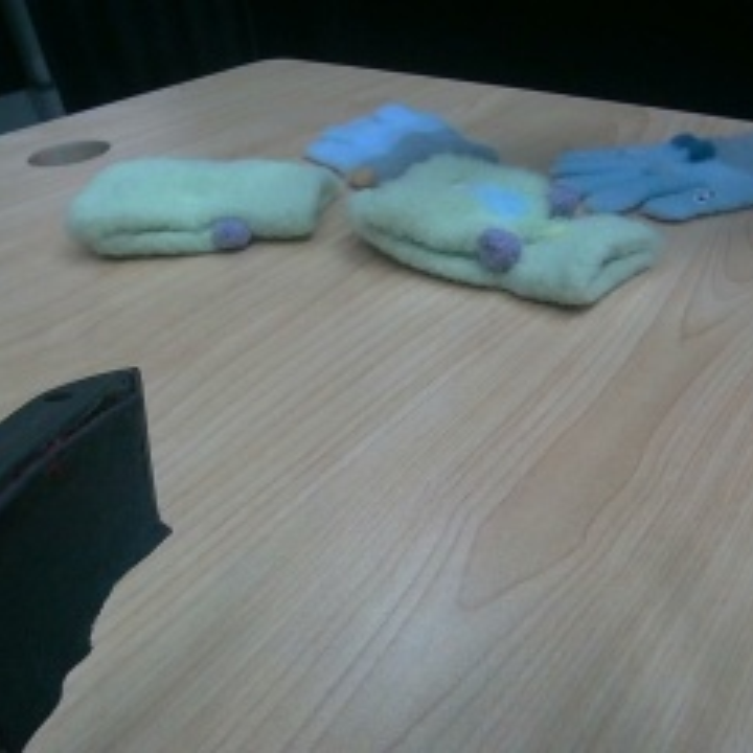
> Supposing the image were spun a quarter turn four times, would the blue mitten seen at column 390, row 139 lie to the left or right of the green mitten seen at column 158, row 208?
right
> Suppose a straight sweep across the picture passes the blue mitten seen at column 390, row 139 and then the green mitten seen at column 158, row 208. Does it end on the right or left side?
left
